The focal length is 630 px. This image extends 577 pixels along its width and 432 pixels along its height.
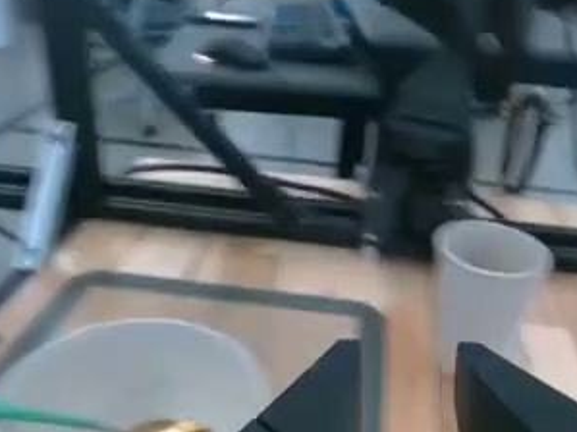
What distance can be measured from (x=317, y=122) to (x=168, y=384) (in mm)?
671

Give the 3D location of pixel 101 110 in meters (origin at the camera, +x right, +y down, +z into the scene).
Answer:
(-0.187, -0.105, 0.662)

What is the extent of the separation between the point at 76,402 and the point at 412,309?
12.07 inches

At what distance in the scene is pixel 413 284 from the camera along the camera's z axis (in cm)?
61.6

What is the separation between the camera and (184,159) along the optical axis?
779 mm

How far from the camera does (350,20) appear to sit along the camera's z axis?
1.23m

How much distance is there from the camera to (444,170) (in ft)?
2.06

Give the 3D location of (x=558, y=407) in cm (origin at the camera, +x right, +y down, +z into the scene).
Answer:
(3.4, 2.4, 7.4)

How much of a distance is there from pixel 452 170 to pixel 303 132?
0.45 meters

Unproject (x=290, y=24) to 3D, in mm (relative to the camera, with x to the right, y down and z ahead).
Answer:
(8, -373, 1252)

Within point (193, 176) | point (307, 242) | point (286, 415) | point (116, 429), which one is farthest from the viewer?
point (193, 176)

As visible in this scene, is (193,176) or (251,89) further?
(251,89)

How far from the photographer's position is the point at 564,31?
1.15 meters

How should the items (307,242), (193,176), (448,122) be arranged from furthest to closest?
1. (193,176)
2. (307,242)
3. (448,122)

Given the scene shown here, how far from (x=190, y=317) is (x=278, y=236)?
6.66 inches

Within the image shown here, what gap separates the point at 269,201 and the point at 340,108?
37.7 centimetres

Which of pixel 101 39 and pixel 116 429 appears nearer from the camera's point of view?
pixel 116 429

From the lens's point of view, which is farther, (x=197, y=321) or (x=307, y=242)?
(x=307, y=242)

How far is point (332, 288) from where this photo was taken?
603 millimetres

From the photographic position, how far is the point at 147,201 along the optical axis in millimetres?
720

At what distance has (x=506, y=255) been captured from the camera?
1.615 ft

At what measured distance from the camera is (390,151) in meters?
0.64

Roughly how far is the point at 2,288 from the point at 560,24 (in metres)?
1.11
